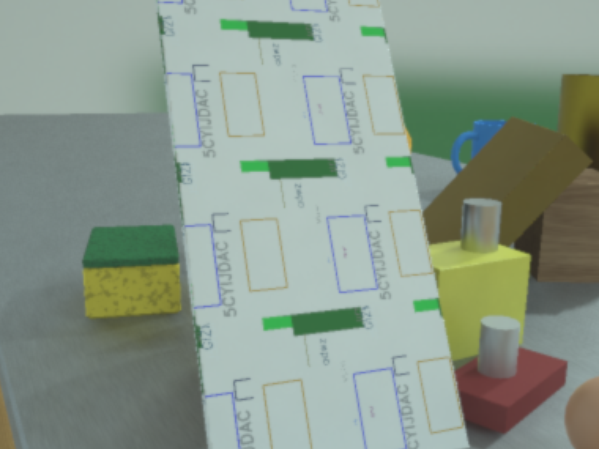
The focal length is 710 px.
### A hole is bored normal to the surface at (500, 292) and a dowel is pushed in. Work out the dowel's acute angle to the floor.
0 degrees

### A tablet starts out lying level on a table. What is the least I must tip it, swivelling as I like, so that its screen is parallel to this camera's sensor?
77 degrees

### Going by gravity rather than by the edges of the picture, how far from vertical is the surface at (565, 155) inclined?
0 degrees

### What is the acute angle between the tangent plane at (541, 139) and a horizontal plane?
50 degrees

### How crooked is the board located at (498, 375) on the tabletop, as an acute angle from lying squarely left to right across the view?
47 degrees

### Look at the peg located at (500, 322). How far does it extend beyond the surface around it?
3 cm

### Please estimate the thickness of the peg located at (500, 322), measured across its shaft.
2 cm

